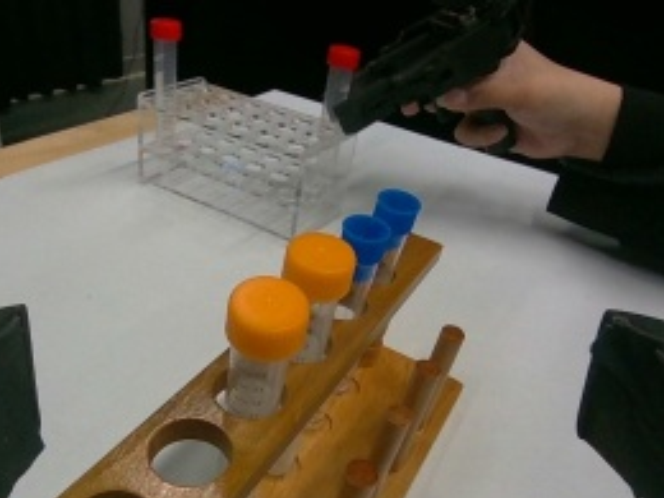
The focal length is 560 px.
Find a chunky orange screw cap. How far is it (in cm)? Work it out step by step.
Location: (269, 315)
Edges: (263, 358), (272, 277)
Size in the image = √((272 − 263)² + (358 − 277)²) = 81 px
Actual size ≈ 2.1 cm
Depth = focal length × actual size ÷ size in the image = 560 × 2.1 ÷ 81 = 14.5 cm
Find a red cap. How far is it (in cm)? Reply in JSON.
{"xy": [167, 29], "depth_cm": 39.4}
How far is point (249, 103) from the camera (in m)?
0.453
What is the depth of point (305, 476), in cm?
23.0
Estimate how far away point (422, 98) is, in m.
0.377
